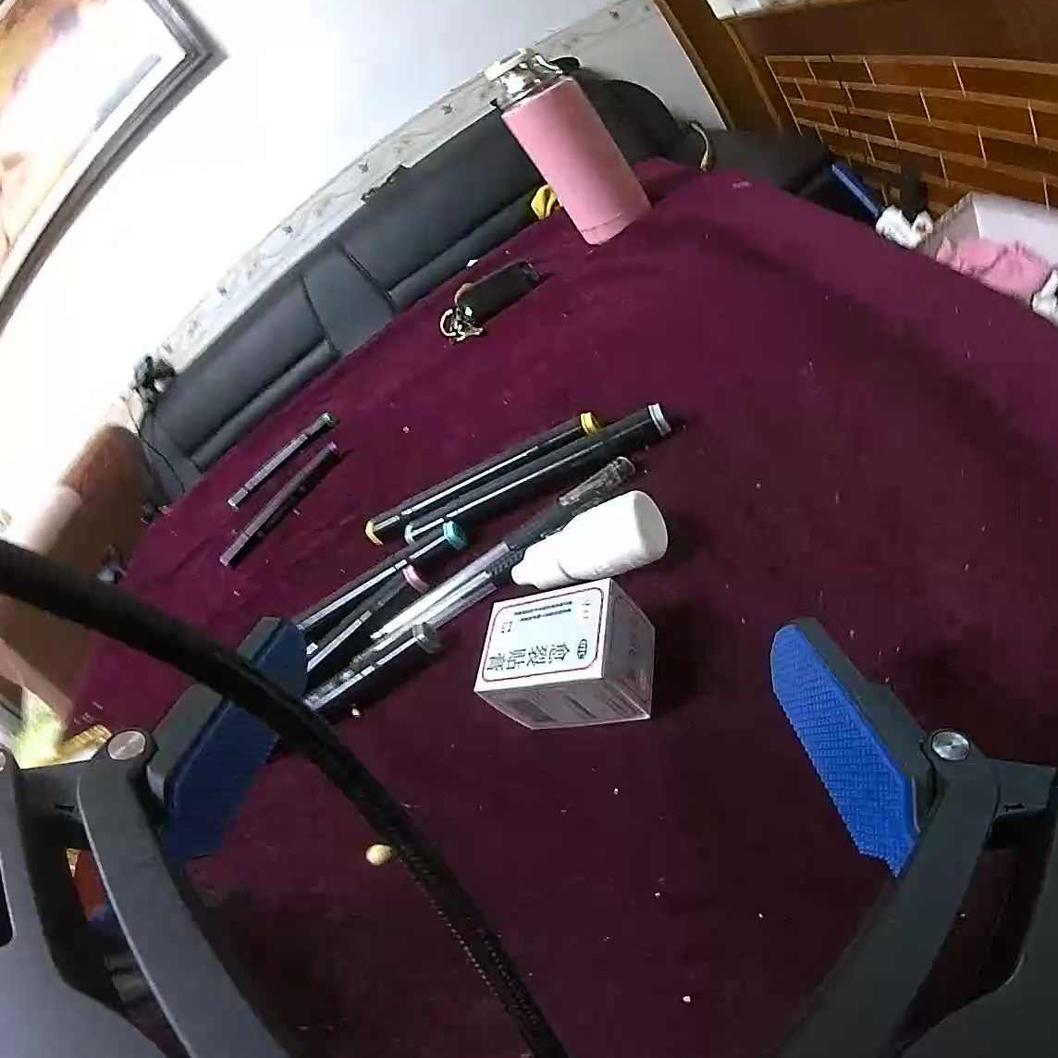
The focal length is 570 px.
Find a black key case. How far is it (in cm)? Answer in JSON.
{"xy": [494, 296], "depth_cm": 46.9}
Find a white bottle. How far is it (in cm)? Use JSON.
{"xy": [596, 546], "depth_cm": 20.7}
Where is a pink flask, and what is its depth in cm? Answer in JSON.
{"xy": [577, 157], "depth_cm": 40.8}
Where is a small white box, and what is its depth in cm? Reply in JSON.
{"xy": [568, 666], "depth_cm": 15.7}
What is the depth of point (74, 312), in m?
1.407
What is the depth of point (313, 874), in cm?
18.3
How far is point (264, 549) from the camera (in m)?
0.425
